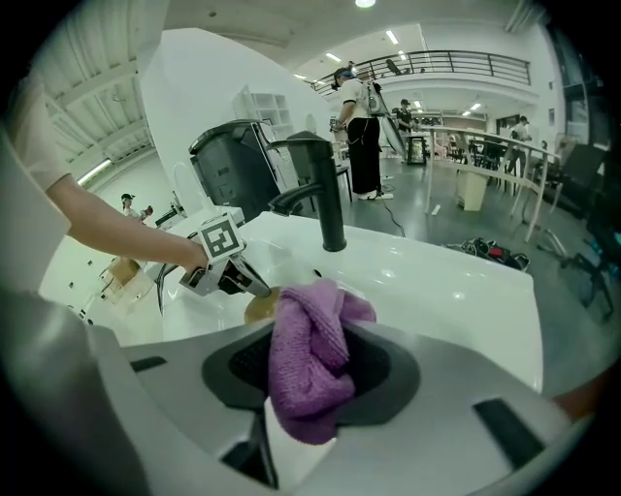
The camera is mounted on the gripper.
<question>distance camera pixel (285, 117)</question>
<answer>2100 mm.</answer>
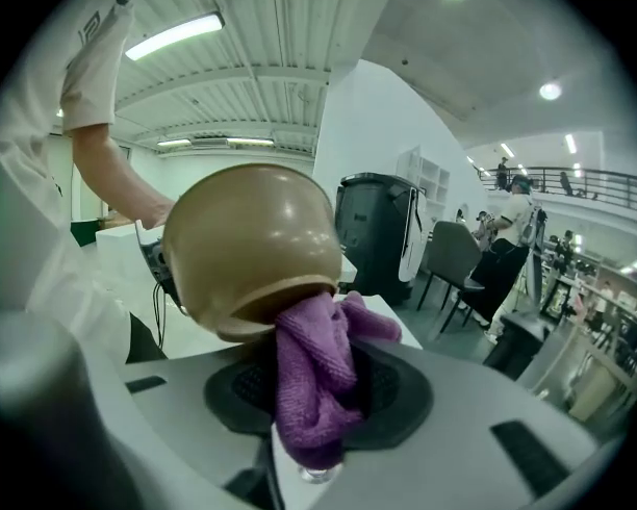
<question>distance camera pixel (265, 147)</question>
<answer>3606 mm.</answer>
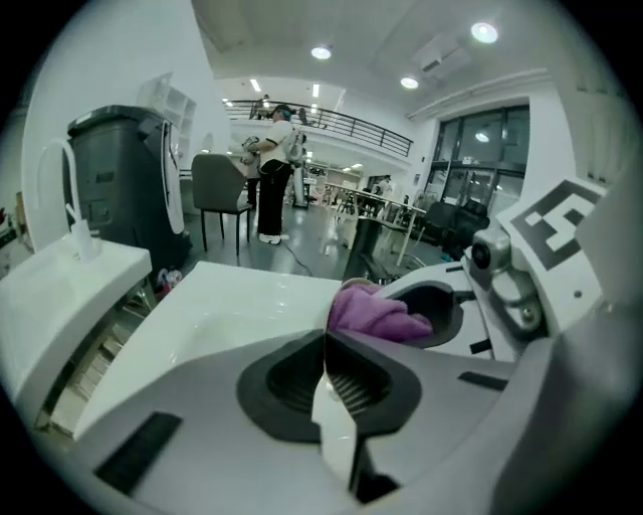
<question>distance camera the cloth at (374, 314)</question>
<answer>90 mm.</answer>
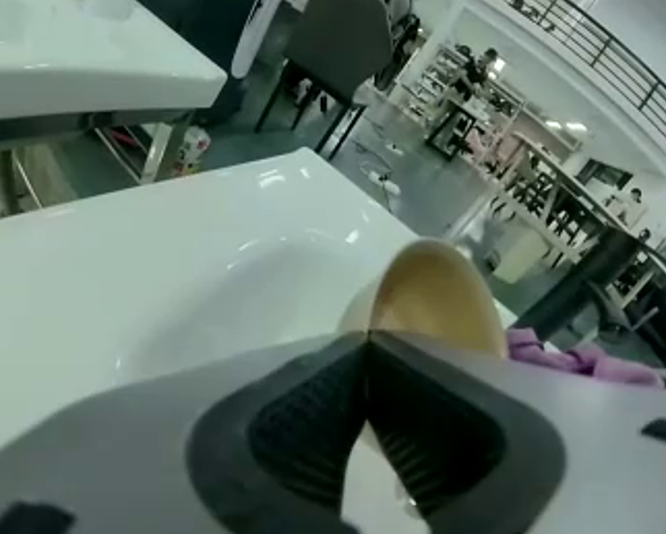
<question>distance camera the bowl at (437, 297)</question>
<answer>179 mm.</answer>
